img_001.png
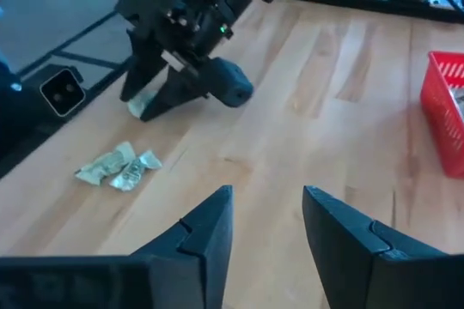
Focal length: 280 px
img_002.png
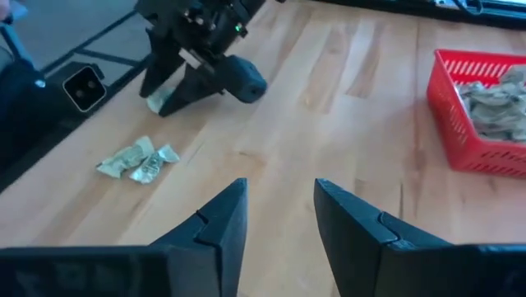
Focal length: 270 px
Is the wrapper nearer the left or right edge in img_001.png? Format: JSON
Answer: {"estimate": "left"}
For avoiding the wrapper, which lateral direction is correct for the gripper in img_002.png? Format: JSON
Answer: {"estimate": "right"}
